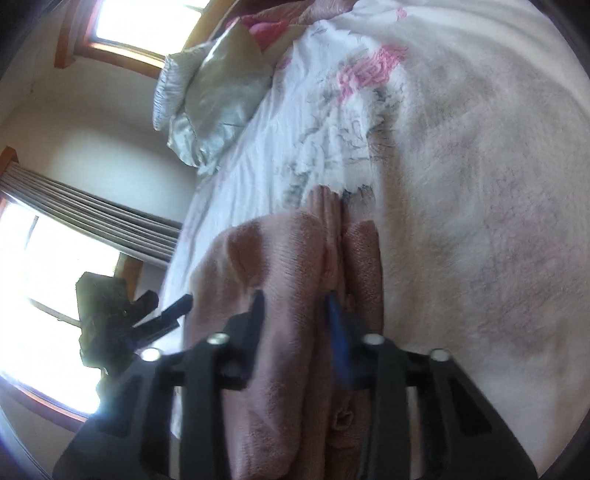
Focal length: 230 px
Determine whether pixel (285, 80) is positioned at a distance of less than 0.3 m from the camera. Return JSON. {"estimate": false}
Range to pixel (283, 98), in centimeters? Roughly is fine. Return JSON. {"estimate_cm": 48}
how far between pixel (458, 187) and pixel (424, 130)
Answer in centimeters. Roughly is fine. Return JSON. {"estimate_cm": 5}
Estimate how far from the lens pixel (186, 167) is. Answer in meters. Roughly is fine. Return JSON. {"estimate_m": 1.94}
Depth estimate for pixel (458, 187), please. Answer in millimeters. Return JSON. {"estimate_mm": 105}
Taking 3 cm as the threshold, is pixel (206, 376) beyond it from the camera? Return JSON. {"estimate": true}
